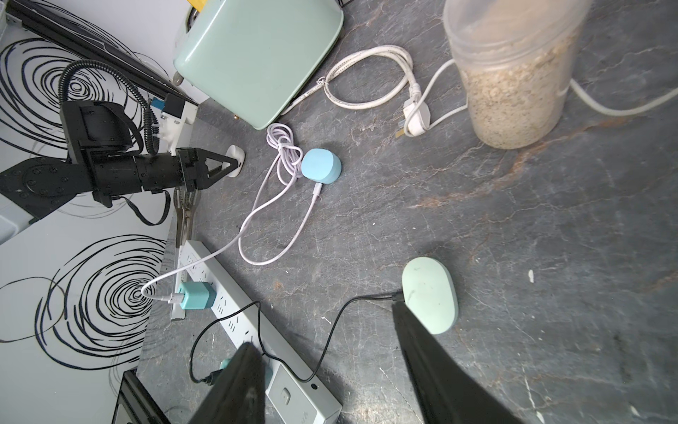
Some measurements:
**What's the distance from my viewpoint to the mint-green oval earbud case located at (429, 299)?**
21.7 cm

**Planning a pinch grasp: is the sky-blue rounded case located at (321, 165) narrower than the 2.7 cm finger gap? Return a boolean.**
False

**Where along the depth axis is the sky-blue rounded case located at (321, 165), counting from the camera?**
33.4 cm

